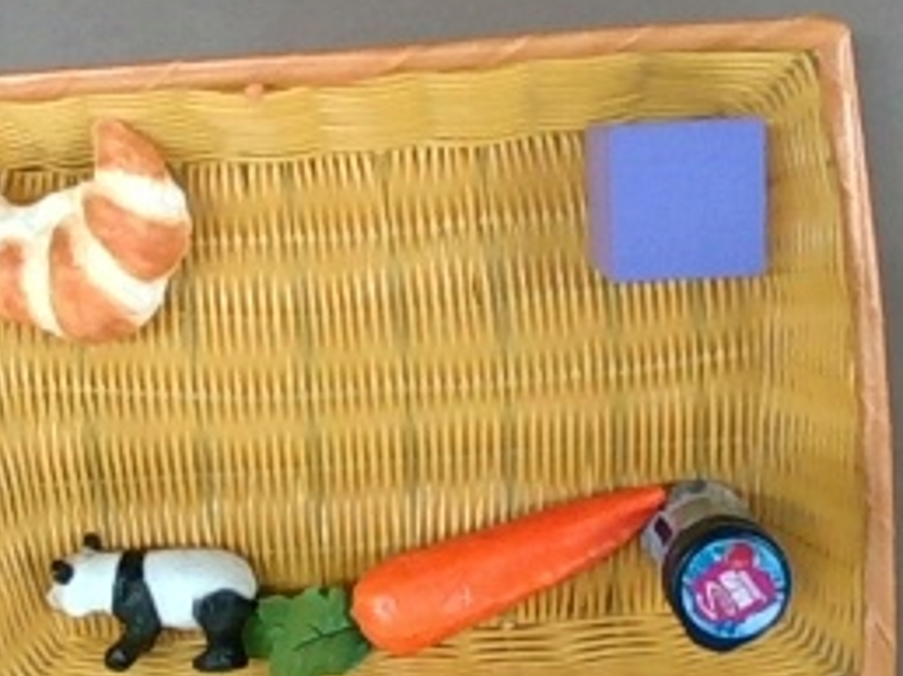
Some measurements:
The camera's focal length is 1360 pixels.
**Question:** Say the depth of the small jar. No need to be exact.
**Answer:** The depth is 21 in.

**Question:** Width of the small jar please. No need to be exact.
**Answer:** 2 in, roughly.

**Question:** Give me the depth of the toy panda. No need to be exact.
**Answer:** Its depth is about 23 in.

